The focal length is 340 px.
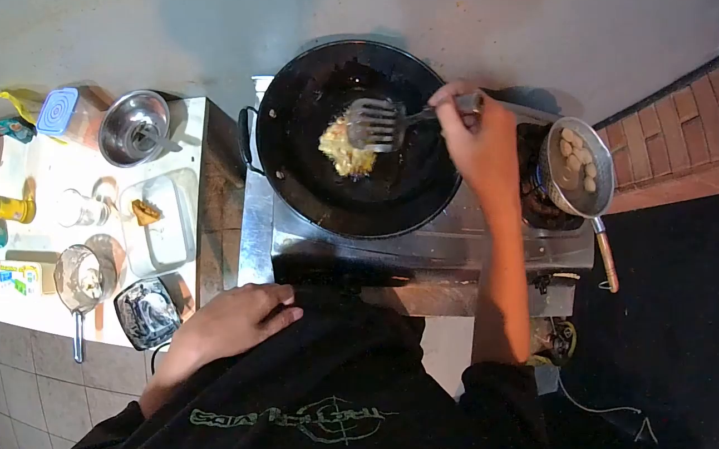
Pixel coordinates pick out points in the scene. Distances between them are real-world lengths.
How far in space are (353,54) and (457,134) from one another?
12.37 inches

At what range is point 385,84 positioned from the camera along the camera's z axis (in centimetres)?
53.9

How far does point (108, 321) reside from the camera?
2.052 feet

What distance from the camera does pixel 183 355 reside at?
0.286 metres

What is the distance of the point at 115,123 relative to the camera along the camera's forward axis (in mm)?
634

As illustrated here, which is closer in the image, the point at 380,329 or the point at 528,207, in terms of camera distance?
the point at 380,329

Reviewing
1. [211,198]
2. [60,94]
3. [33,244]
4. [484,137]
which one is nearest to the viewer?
[484,137]

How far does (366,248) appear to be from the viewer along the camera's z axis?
1.890ft

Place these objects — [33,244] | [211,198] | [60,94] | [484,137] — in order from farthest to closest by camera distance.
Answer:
[211,198] → [33,244] → [60,94] → [484,137]

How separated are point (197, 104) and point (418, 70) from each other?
503mm

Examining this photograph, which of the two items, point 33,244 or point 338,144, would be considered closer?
point 338,144

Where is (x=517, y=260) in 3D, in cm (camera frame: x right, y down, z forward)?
(16.3, 3.4, 32.2)

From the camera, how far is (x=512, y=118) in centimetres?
30.5

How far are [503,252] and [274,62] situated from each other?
545 mm

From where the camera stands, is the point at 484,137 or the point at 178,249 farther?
the point at 178,249

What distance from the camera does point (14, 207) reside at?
54.2 centimetres

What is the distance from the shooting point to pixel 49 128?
0.471m

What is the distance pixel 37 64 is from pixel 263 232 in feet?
2.009

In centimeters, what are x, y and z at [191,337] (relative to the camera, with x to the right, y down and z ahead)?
(-16.0, 11.0, 29.1)

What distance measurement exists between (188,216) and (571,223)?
0.816m

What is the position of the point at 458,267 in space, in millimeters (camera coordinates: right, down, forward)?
(190, 78, 632)

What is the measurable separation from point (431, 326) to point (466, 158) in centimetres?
122.4

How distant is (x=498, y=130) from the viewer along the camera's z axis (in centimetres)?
28.6
